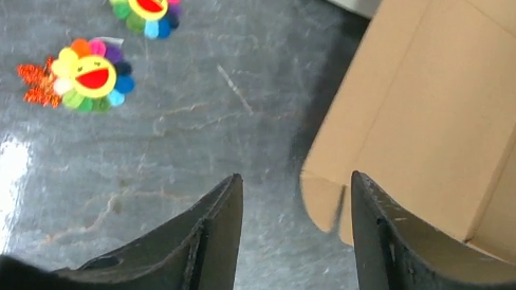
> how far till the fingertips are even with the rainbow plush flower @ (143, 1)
283 millimetres
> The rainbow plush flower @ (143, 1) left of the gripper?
yes
